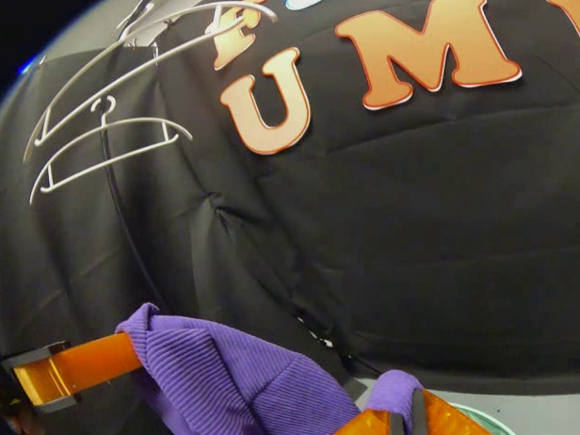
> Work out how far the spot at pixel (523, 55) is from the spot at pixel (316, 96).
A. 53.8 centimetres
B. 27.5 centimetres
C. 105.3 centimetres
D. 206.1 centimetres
A. 53.8 centimetres
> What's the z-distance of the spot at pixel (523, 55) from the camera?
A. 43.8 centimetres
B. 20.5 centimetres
A. 43.8 centimetres
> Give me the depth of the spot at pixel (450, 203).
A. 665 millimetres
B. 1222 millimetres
A. 665 millimetres
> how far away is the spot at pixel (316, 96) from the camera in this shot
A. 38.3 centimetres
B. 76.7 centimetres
B. 76.7 centimetres
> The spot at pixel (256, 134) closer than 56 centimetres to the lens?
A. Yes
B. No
B. No
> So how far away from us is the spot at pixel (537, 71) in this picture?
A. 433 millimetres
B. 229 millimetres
A. 433 millimetres
